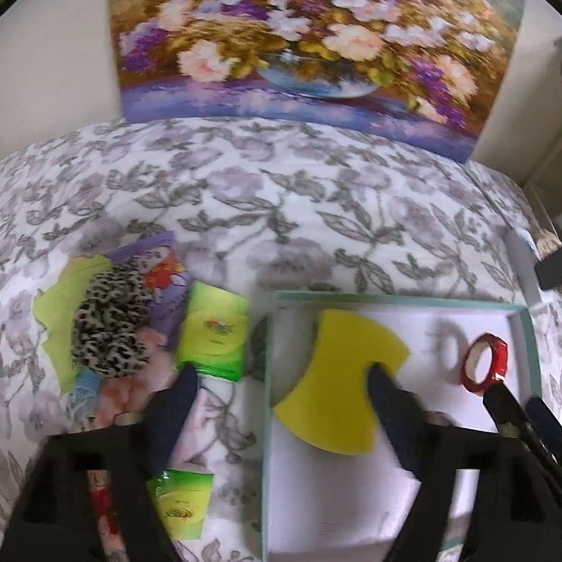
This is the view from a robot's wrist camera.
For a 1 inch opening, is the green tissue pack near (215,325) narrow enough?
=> no
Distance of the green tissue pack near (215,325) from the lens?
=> I'd estimate 18.1 centimeters.
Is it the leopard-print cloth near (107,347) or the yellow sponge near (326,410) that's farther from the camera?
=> The more distant is the yellow sponge.
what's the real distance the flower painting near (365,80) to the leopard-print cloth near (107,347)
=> I'd say 42.2 centimeters.
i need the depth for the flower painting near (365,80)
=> It's about 26.8 centimeters away.
